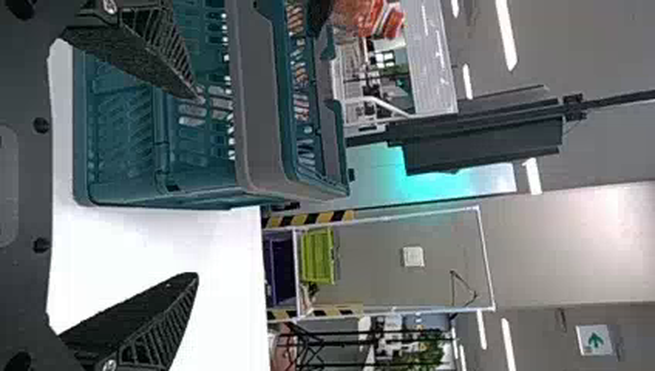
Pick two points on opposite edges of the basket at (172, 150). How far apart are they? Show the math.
Real span ≈ 38.5 cm
Opposite edges: (74, 104), (337, 104)
Apparent span = 337 - 74 = 263 px
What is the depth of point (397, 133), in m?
1.568
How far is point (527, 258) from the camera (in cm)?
205.1
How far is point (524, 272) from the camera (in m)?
2.044
